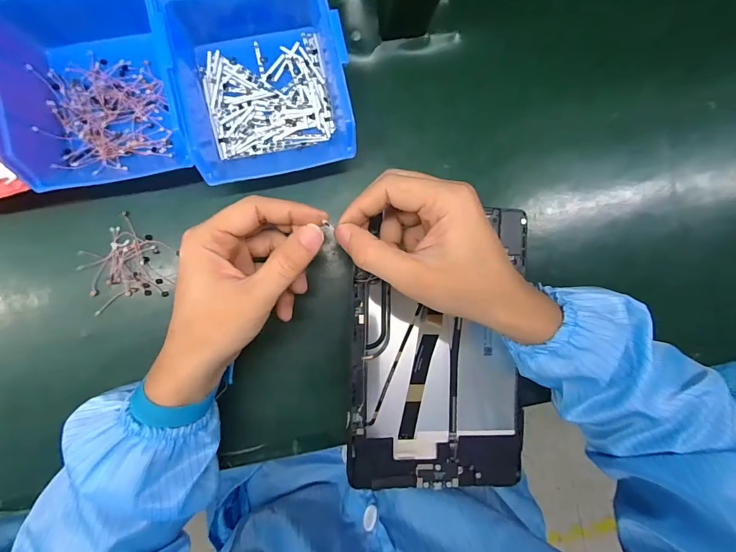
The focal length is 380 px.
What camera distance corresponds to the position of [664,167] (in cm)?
37.4

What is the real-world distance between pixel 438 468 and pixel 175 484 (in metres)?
0.21

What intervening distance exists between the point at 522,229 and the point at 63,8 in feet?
1.36

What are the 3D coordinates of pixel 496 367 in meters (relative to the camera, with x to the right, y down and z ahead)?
(0.113, 0.081, 0.334)

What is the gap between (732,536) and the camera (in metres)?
0.22

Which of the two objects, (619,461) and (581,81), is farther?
(581,81)

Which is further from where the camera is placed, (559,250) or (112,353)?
(559,250)

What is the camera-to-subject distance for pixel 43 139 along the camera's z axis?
0.29 m

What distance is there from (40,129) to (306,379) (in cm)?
29.1

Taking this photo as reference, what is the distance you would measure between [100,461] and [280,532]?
0.575ft

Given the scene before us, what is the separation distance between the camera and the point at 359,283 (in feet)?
1.05

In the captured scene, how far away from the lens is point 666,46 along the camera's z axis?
36.3 centimetres

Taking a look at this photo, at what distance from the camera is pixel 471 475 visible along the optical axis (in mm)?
328

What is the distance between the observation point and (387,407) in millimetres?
324

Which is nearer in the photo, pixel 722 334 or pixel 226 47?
pixel 226 47

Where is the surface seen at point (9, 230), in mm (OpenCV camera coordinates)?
(-300, -38, 316)

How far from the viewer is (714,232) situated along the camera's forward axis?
0.38m

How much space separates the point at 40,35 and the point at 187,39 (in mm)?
107

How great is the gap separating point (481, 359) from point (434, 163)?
0.18 m

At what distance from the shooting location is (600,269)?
369mm

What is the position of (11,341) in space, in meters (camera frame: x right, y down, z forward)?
(-0.302, 0.056, 0.319)
